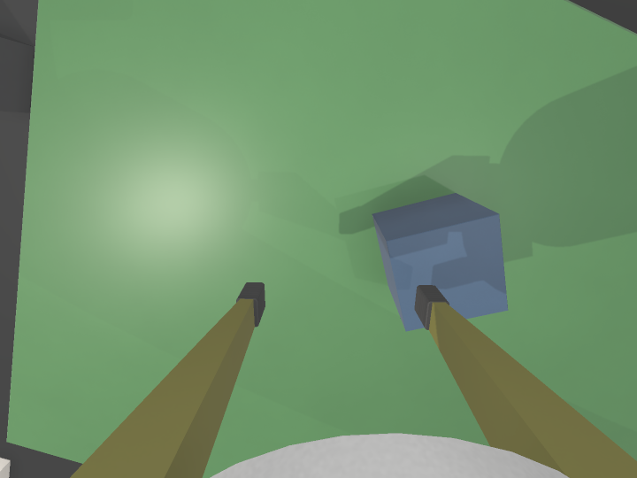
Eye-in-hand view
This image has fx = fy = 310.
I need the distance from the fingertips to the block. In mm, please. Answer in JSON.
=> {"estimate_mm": 62}
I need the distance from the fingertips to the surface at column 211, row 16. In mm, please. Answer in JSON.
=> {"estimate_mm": 185}
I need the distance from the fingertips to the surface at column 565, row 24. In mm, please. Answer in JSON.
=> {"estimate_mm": 210}
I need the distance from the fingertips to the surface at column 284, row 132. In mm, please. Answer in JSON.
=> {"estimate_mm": 118}
